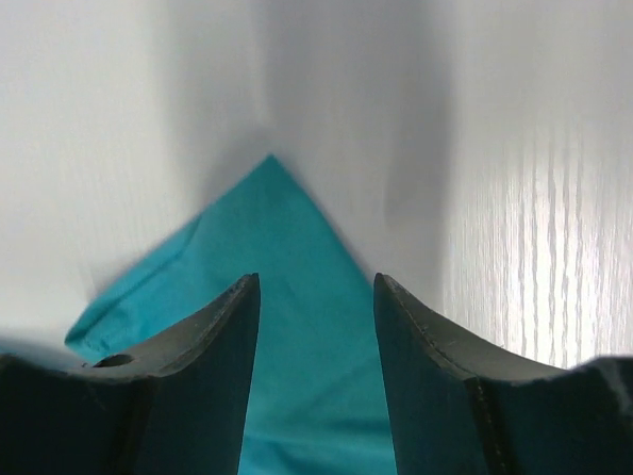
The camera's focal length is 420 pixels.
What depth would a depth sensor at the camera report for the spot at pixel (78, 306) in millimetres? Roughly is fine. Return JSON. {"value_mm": 238}
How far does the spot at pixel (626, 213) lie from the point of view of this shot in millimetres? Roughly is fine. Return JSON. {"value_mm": 149}
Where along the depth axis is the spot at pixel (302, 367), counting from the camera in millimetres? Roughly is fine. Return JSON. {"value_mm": 193}
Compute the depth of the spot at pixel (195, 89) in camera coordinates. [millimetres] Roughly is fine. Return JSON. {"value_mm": 186}
